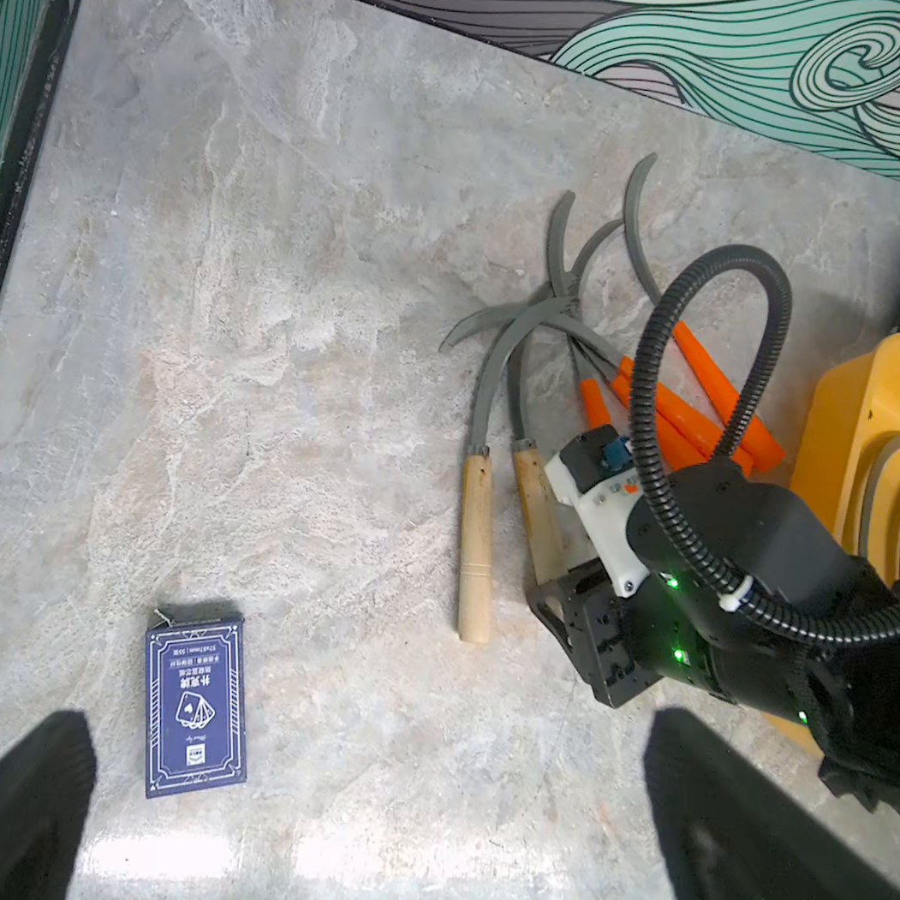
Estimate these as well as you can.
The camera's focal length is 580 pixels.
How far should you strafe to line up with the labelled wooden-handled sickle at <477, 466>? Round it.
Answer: Probably 3 in right.
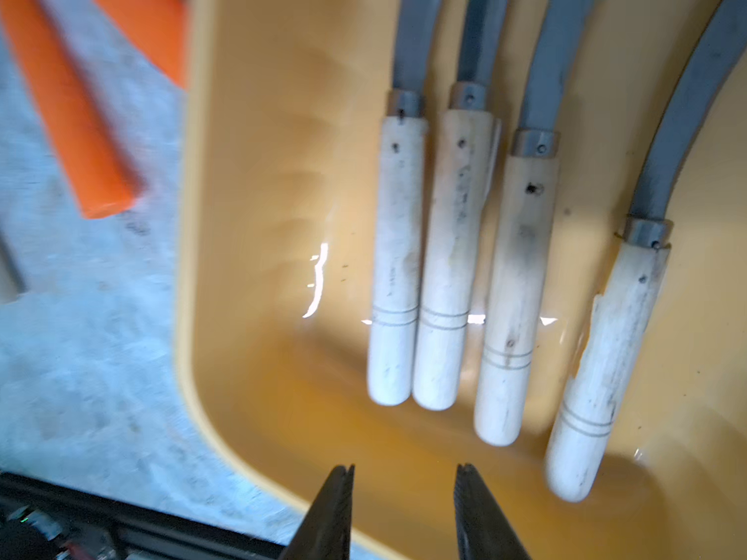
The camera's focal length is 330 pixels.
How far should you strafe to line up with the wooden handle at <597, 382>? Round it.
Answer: Probably 3 in right.
